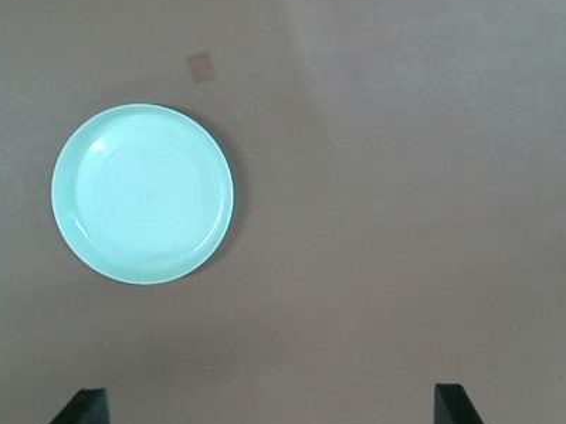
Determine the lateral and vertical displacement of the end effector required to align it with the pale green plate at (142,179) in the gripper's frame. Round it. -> Left 16 centimetres and up 4 centimetres
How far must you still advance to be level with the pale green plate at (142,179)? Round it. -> About 41 centimetres
